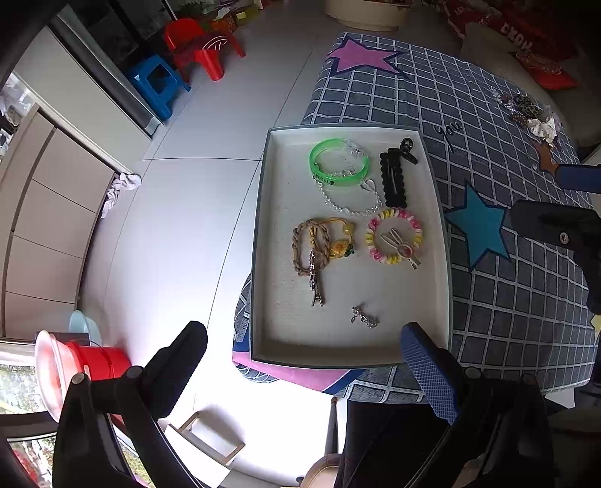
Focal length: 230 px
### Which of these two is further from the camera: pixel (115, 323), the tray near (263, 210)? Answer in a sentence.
Of pixel (115, 323) and the tray near (263, 210), the one with the larger depth is pixel (115, 323).

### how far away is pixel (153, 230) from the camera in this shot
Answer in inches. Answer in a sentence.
Pixel (153, 230) is at a depth of 38.0 in.

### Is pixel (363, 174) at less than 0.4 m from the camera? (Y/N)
Y.

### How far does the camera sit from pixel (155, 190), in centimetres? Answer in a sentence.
The estimated depth of pixel (155, 190) from the camera is 102.3 cm.

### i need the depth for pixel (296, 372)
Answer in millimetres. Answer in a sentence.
Pixel (296, 372) appears at a camera distance of 236 mm.

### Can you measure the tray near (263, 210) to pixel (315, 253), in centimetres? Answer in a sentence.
The actual distance between the tray near (263, 210) and pixel (315, 253) is close to 7.8 cm.

